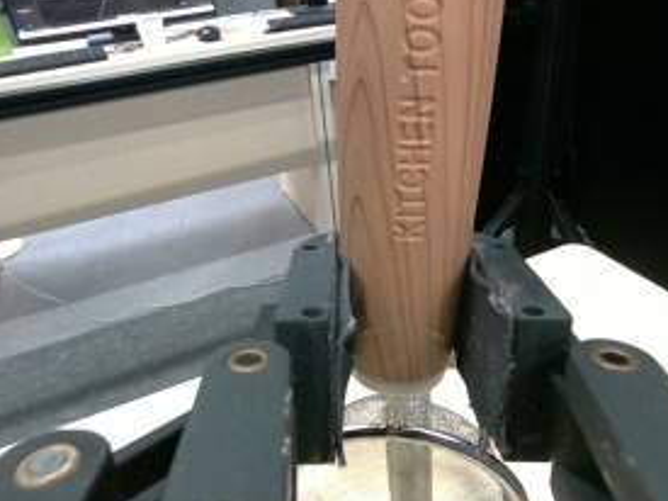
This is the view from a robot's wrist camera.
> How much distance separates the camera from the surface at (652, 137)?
110.7 centimeters
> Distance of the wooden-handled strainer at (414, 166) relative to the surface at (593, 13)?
135.5 centimeters
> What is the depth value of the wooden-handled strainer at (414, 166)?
8.4 centimeters
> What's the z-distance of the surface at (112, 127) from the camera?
146.7 centimeters
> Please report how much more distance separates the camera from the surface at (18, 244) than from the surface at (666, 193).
105.2 centimeters
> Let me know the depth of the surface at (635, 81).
111.2 centimeters
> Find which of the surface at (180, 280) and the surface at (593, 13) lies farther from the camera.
The surface at (180, 280)
